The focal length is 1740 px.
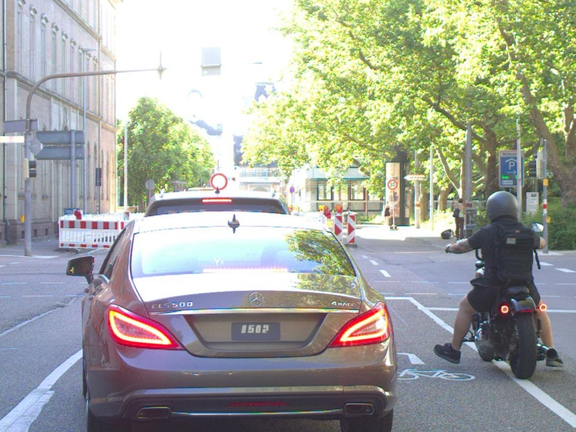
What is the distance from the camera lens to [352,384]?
31.7 feet

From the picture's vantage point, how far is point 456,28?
6059 centimetres

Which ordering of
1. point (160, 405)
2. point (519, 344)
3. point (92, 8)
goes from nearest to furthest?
1. point (160, 405)
2. point (519, 344)
3. point (92, 8)

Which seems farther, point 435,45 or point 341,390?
point 435,45

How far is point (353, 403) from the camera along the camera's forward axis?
9.68 metres

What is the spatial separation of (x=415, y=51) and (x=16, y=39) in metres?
18.0

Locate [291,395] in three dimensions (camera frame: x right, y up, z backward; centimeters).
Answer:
(2, -99, -963)

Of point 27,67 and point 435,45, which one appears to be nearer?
point 27,67

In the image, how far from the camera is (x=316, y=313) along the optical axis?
9.70 metres

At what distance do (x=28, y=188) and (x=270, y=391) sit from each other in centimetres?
5197

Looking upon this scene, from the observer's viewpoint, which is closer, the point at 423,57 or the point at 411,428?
the point at 411,428

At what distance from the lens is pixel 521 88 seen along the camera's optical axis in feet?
193

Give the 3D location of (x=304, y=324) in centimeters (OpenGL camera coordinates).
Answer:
(9, -60, -975)

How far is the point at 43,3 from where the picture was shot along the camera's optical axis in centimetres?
6423

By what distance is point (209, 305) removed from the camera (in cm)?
965

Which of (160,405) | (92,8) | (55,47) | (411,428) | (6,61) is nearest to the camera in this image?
(160,405)

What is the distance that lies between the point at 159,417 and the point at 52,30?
58617 millimetres

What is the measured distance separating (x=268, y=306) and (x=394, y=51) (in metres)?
68.4

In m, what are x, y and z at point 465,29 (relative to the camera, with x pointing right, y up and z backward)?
(6.18, 6.46, -60.63)

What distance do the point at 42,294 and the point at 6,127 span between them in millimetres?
29545

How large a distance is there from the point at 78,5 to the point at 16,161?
16.5m

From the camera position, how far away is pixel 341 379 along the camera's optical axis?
963cm

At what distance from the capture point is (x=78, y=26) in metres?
75.1
